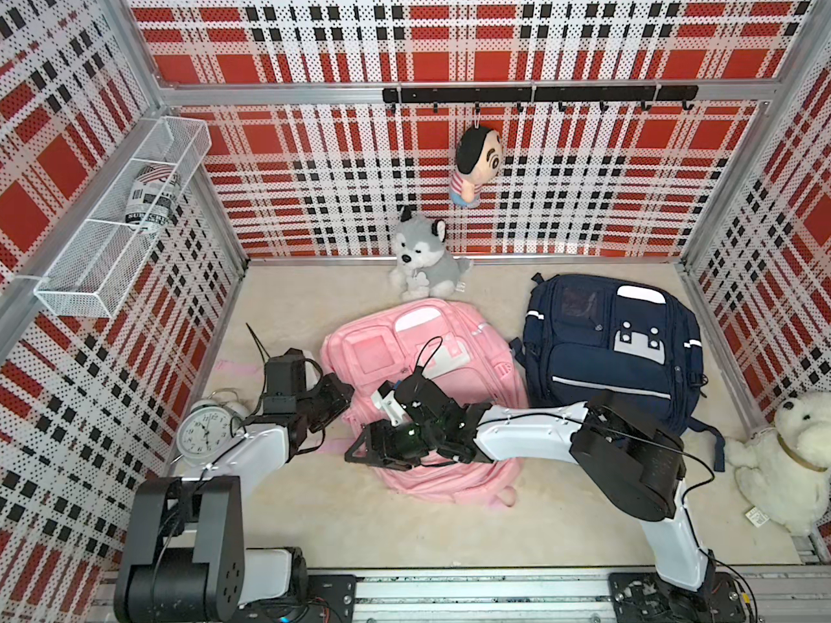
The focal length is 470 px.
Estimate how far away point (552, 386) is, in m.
0.947
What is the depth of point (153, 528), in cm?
43.6
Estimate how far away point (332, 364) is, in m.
0.944
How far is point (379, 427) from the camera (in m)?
0.772
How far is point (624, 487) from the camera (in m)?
0.496
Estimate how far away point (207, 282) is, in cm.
113.7
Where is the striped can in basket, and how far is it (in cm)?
(151, 201), 74.8 cm
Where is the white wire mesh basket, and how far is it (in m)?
(92, 272), 0.702 m
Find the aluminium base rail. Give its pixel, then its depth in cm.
(551, 600), 76.0 cm
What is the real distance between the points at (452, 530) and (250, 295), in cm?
73.8
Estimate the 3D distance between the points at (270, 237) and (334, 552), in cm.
78.3
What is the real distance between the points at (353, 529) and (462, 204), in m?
0.666
